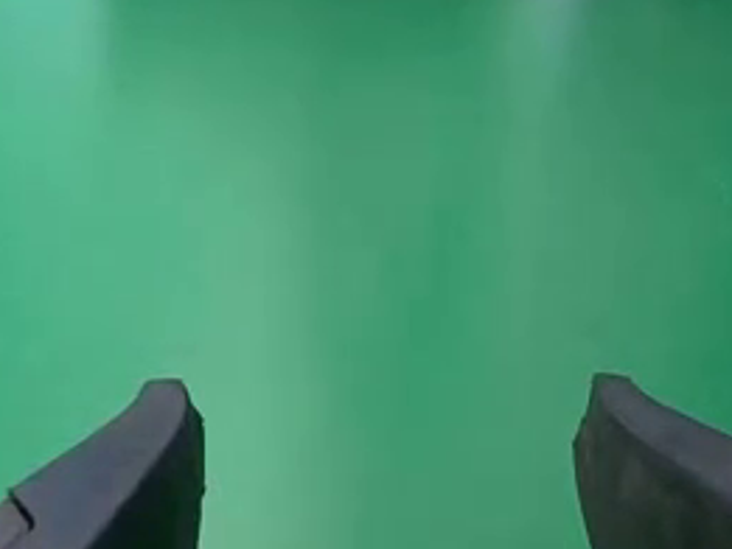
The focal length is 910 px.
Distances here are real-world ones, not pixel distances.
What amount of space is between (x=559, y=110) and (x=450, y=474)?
6.92 inches

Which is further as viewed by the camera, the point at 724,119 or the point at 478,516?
the point at 724,119

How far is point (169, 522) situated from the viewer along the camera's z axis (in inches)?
3.39

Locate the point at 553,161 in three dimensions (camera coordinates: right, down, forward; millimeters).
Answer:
(66, -41, 330)

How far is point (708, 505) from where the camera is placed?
0.258 ft

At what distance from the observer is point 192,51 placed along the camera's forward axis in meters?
0.384

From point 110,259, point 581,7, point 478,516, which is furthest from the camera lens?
point 581,7

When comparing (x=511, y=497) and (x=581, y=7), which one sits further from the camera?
(x=581, y=7)

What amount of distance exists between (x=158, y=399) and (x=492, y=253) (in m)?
0.205

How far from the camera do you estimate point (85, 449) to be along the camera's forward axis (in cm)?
8.4

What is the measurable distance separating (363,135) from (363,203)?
4.0cm

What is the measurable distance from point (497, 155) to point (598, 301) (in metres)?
0.078

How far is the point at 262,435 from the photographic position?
0.777 feet

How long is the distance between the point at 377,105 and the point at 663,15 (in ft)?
0.479

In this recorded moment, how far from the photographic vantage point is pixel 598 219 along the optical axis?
30.6 centimetres

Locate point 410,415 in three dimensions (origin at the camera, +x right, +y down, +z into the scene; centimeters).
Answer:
(1.1, 3.7, 24.3)

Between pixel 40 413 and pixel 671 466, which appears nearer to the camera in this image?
pixel 671 466

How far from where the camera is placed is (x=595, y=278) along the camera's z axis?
11.15 inches

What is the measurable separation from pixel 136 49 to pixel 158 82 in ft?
0.099

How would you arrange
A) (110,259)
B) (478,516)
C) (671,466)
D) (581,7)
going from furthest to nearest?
(581,7) → (110,259) → (478,516) → (671,466)

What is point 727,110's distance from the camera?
35.4 cm

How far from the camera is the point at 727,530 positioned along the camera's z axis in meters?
0.076

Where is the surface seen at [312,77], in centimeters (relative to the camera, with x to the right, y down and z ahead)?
(-2.2, -8.1, 37.0)
